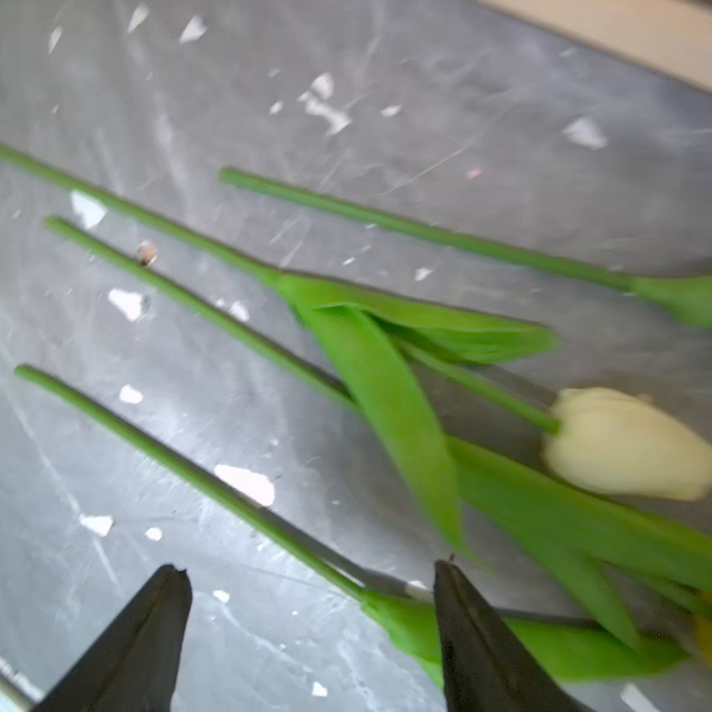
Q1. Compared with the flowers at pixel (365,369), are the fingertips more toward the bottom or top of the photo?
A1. Bottom.

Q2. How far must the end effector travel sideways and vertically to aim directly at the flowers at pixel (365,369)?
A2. Right: 22 millimeters, then up: 22 millimeters.

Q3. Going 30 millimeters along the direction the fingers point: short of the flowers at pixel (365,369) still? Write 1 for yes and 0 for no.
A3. 1

